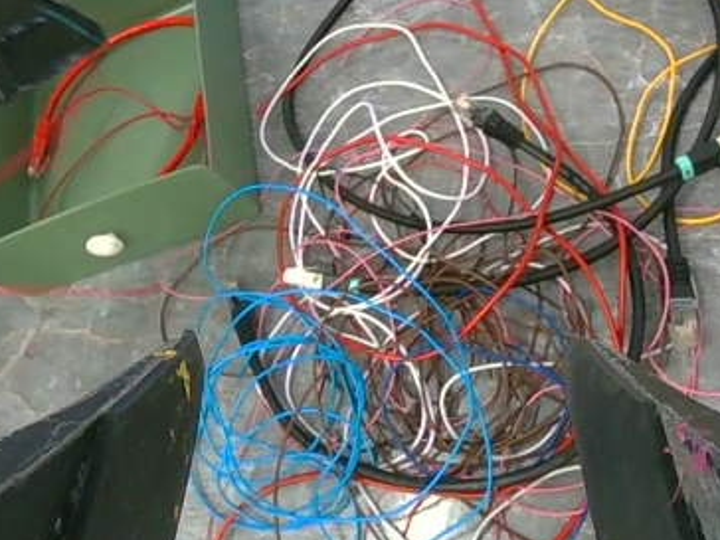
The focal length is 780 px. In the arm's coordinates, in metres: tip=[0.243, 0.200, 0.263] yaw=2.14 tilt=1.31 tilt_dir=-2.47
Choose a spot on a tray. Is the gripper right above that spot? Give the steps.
Tray: at (190, 214)
Going straight down, the gripper lands at: (577, 497)
Error right in the picture: about -0.209 m
Error up in the picture: about 0.169 m
Picture right, in the arm's axes = (cos(yaw), sin(yaw)) = (cos(2.14), sin(2.14)) = (-0.539, 0.842)
Picture up, in the arm's axes = (-sin(yaw), cos(yaw)) = (-0.842, -0.539)
Move = error right * picture right + error up * picture up = -0.209 * (-0.539, 0.842) + 0.169 * (-0.842, -0.539) = (-0.030, -0.267) m
Goal = tip + move = (0.243, 0.200) + (-0.030, -0.267) = (0.213, -0.067) m
Distance to move = sqrt((-0.030)^2 + (-0.267)^2) = 0.269 m
Lined up (within 0.02 m)? 0.269 >= 0.02, so no
